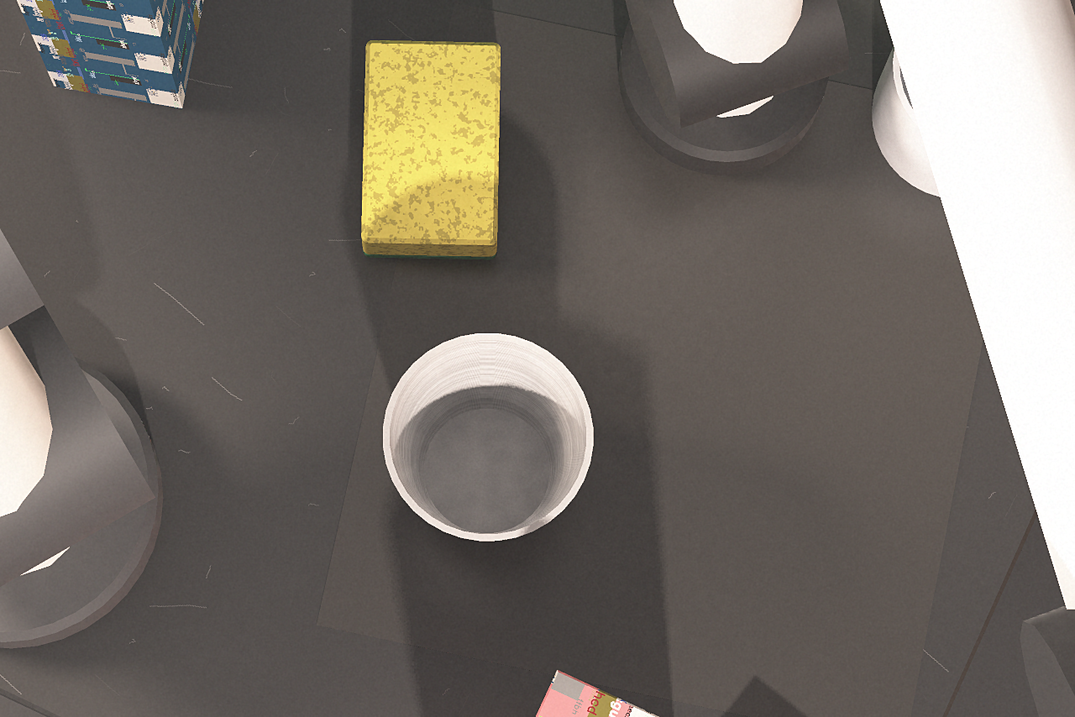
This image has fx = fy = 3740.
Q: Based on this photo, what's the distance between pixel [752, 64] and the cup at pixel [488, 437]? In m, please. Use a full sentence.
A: A straight line from pixel [752, 64] to the cup at pixel [488, 437] would be 0.22 meters long.
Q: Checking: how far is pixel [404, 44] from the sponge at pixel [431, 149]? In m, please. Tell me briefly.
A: Straight-line distance, pixel [404, 44] to the sponge at pixel [431, 149]: 0.05 meters.
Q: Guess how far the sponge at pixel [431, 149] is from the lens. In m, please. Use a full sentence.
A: The distance from the camera to the sponge at pixel [431, 149] is 1.70 meters.
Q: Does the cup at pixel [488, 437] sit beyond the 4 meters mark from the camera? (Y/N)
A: N.
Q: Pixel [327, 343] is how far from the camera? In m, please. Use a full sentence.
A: As far as I can tell, pixel [327, 343] is 1.72 meters from the camera.
